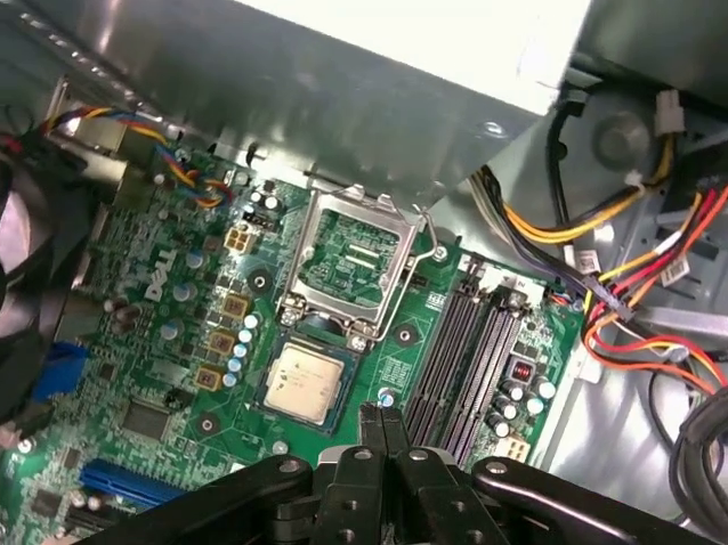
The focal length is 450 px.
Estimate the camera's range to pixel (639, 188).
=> about 17.6 centimetres
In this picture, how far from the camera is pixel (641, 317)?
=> about 19.9 centimetres
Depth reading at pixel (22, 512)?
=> about 21.9 centimetres
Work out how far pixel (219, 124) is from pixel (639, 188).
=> about 17.0 centimetres
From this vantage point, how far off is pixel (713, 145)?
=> about 20.6 centimetres
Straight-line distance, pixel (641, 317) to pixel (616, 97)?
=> about 11.5 centimetres
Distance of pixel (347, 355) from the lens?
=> about 21.8 centimetres
